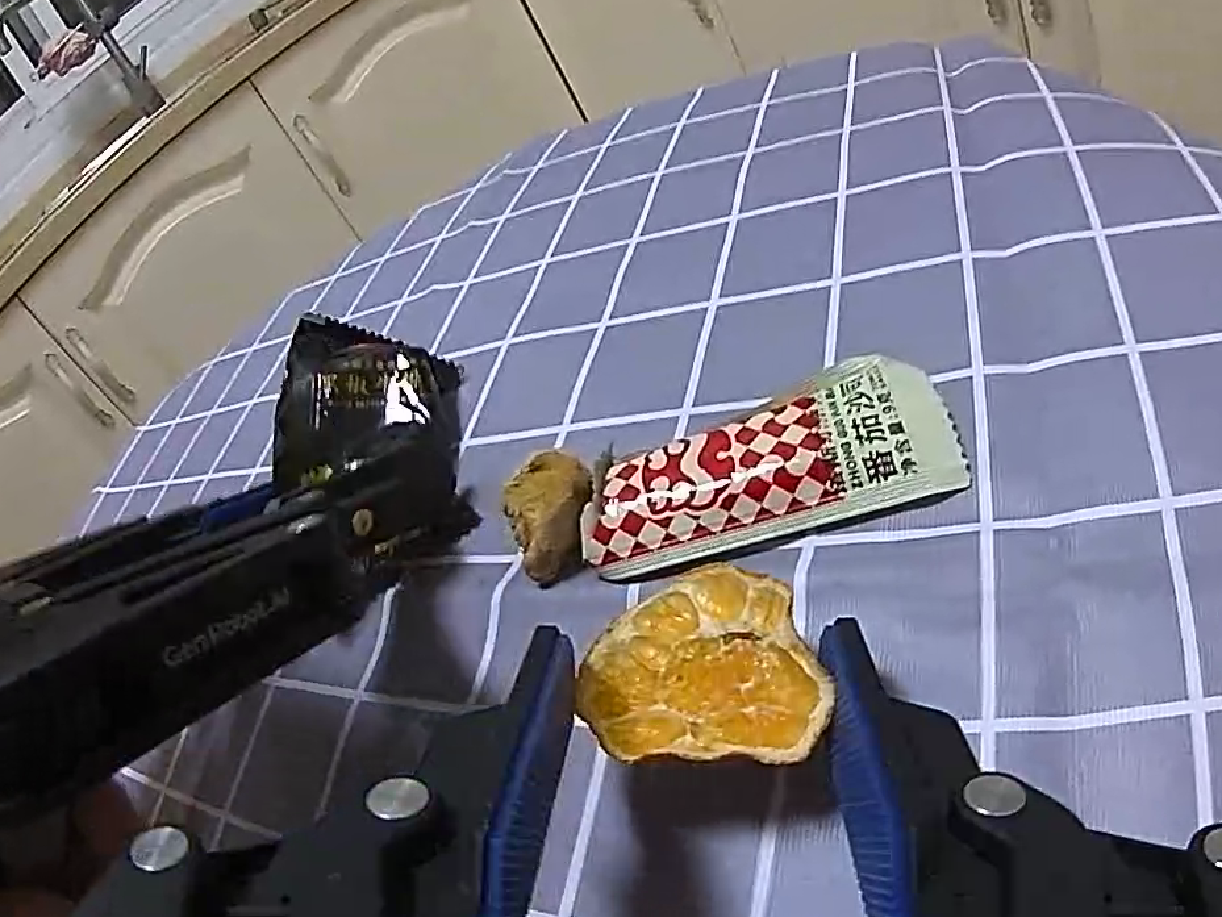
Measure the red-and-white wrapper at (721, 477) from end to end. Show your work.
Real size ≈ 7.6 cm
Edges: (584, 518), (948, 412)
Size in the image = sqrt((948 - 584)^2 + (518 - 412)^2) = 379 px
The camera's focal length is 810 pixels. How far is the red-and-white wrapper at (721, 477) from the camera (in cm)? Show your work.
Depth = focal length * real size / size in the image = 810 * 7.6 / 379 = 16.2 cm
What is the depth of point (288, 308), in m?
0.345
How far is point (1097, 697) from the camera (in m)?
0.110
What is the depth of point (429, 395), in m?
0.212
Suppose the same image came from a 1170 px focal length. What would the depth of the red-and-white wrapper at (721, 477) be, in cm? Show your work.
Depth = focal length * real size / size in the image = 1170 * 7.6 / 379 = 23.5 cm
